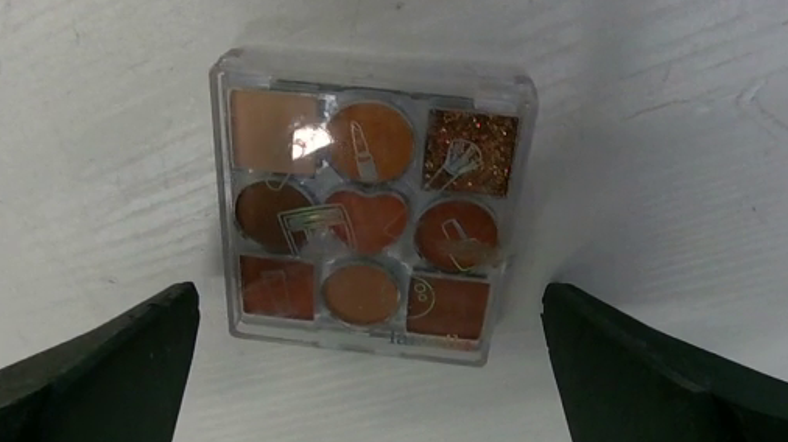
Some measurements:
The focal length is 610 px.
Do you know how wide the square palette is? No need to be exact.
7 cm
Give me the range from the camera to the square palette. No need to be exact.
13 cm
